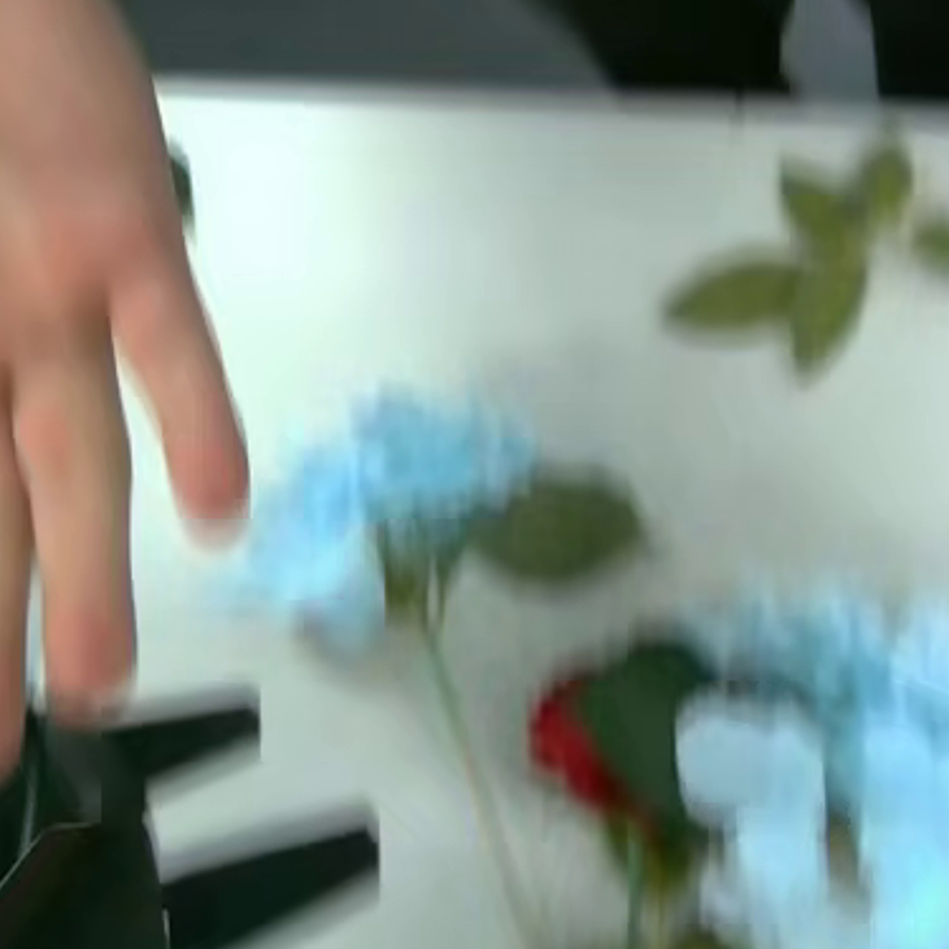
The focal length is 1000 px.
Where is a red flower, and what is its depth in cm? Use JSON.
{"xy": [555, 742], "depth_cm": 40.5}
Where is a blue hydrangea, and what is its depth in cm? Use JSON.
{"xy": [315, 545], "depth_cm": 39.1}
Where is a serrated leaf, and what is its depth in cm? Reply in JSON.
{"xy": [942, 241], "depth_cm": 44.9}
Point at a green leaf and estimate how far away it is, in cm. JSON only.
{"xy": [555, 527], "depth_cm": 46.6}
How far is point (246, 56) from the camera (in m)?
1.77
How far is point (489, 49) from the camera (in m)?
1.55
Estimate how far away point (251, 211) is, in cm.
63.7
